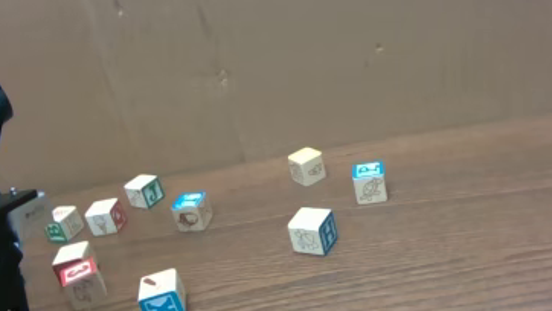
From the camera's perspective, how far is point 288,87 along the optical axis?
0.611 metres

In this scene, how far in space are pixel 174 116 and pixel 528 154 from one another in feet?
1.383

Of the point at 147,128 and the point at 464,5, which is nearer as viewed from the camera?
the point at 464,5

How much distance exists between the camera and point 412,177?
1.700 feet

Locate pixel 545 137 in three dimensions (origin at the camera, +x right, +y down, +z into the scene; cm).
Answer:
(28.9, -1.9, 52.5)

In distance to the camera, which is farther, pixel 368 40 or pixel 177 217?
pixel 368 40

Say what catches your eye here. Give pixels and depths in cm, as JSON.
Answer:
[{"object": "cardboard wall", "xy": [412, 2], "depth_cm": 54.9}]

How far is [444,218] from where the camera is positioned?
0.436 meters

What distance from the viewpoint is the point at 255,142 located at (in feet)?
2.131

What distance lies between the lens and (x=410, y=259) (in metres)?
0.397

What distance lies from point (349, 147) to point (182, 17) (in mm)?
258

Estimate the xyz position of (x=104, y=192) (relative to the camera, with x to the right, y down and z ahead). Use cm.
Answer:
(-23.6, 5.2, 68.4)

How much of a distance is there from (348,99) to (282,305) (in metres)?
0.301

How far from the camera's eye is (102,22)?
0.610 metres

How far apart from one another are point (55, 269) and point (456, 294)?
13.91 inches

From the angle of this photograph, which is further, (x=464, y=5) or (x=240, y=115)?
(x=240, y=115)

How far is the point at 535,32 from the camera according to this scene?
543mm

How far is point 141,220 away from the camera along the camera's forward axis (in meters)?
0.576
